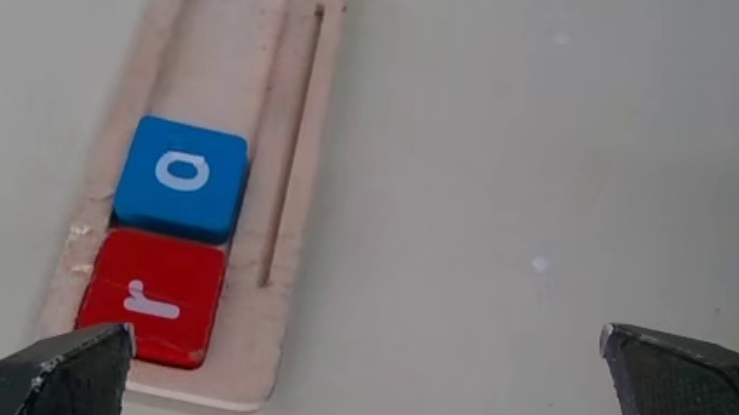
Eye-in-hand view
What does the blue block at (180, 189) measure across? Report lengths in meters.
0.030 meters
